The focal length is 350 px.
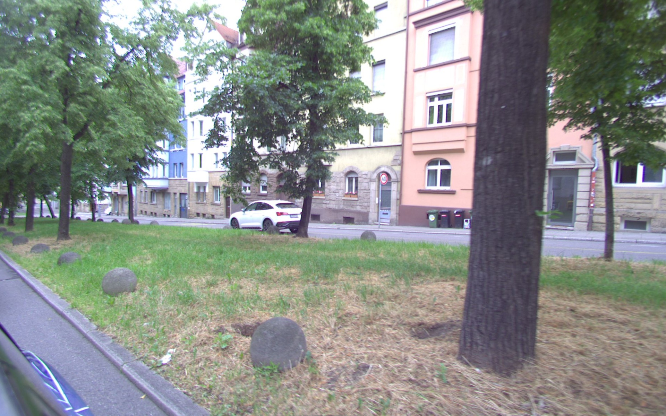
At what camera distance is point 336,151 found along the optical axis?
8.92 meters

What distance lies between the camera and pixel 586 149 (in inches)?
557

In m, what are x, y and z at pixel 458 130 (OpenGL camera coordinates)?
(6.54, 3.73, -17.40)

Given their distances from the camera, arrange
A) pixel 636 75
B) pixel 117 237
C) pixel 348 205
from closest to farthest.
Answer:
pixel 636 75
pixel 117 237
pixel 348 205

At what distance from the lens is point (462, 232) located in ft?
50.0

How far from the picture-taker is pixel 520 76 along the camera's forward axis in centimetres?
228

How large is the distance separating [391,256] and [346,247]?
5.87 ft

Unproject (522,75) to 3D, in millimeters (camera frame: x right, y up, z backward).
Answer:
(1276, 833, -2265)

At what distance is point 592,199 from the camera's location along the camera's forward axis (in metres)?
14.0

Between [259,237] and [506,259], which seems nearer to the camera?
[506,259]

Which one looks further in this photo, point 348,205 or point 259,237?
point 348,205

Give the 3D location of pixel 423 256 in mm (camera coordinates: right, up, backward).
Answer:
(1768, -888, -6408)

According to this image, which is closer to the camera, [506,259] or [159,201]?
[506,259]

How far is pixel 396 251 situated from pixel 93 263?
20.8 ft

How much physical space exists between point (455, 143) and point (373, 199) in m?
5.90

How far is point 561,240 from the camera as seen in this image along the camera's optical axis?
12.3m

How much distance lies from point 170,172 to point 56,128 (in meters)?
32.6

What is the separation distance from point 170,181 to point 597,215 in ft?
131

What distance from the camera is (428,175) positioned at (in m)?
19.4

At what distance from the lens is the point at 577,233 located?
1322 centimetres

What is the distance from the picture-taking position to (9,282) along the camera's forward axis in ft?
22.2

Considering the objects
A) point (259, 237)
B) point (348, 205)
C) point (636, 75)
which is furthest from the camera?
point (348, 205)

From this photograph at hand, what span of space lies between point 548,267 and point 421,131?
14437 mm
